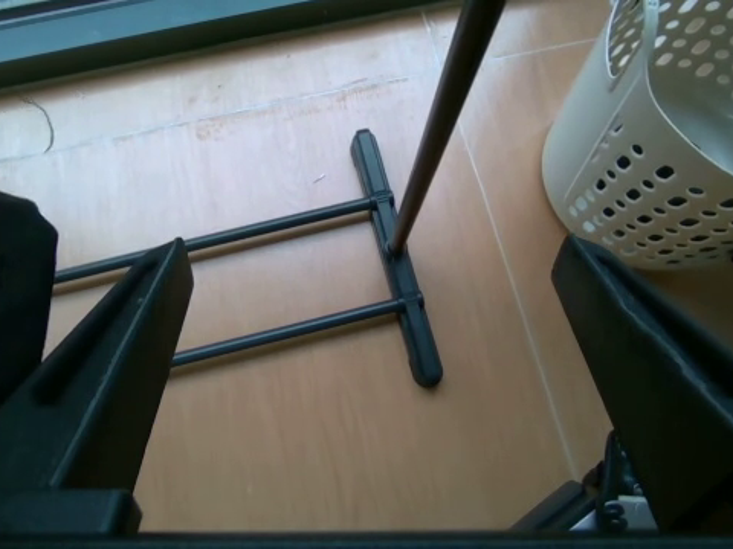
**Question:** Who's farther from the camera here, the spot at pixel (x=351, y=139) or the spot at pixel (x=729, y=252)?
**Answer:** spot at pixel (x=351, y=139)

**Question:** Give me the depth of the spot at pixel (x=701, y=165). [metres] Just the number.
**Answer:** 0.49

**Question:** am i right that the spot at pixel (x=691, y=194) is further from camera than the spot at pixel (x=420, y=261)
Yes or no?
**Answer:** No.

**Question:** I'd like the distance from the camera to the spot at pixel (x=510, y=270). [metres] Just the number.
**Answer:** 0.77

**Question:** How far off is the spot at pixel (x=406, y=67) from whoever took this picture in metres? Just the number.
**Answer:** 0.86

